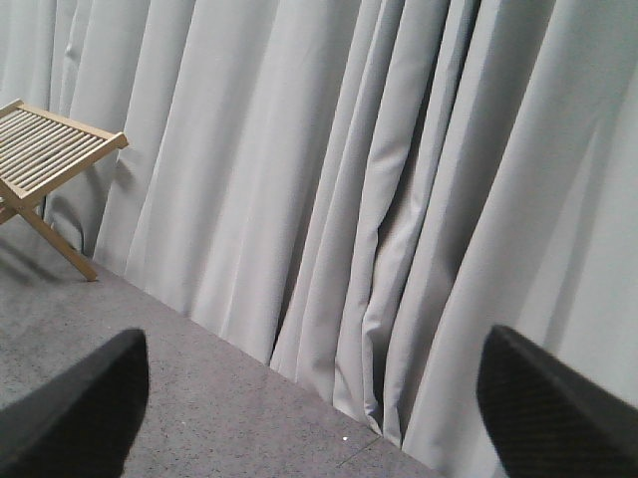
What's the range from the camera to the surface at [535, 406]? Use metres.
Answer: 0.091 m
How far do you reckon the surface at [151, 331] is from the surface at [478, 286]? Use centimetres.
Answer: 49.1 cm
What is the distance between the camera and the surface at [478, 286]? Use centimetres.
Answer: 55.7 cm
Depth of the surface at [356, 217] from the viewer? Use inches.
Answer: 25.8 in
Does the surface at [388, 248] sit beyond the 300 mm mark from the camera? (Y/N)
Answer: Y
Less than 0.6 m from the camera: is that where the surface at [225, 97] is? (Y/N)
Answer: N
